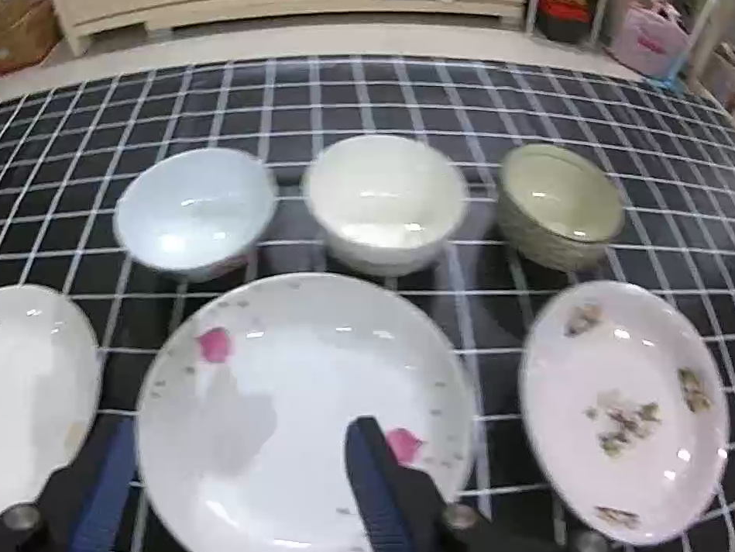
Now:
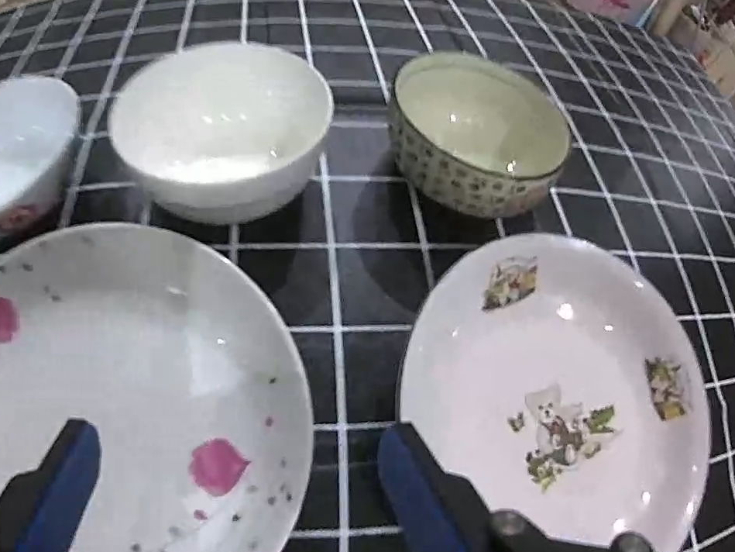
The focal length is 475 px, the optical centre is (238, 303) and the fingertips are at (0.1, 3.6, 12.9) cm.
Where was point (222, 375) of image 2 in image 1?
[401, 383]
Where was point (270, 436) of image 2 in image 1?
[439, 423]
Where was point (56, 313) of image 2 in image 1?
[263, 340]
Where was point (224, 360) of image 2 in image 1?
[401, 372]
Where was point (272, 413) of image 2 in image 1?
[439, 407]
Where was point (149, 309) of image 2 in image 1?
[340, 337]
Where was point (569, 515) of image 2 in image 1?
[629, 478]
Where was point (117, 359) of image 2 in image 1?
[316, 373]
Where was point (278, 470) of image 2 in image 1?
[447, 445]
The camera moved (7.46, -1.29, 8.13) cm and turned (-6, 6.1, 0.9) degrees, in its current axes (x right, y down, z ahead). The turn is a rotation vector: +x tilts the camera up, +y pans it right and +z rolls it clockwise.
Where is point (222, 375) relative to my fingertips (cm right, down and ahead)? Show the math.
Match in image 1: (401, 383)
Lens distortion: too large to triangulate
Estimated depth ≈ 20.1 cm
Right of the camera = (x - centre x) * depth / focal length = (222 - 238) * 20.1 / 475 = -0.7 cm
Down from the camera = (y - centre y) * depth / focal length = (375 - 303) * 20.1 / 475 = 3.0 cm
Offset = (right, down, depth) - fingertips = (-0.7, 3.0, 20.1) - (0.1, 3.6, 12.9) = (-0.8, -0.6, 7.2) cm
Is that point where the fingertips would close? no
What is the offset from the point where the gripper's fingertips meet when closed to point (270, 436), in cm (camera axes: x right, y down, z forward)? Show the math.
Match in image 1: (439, 423)
Lens distortion: too large to triangulate
Estimated depth ≈ 18.0 cm
Right of the camera ≈ 1.3 cm
Down from the camera ≈ 5.2 cm
Offset = (right, down, depth) - fingertips = (1.3, 5.2, 18.0) - (0.1, 3.6, 12.9) = (1.2, 1.6, 5.1) cm
Is that point where the fingertips would close? no
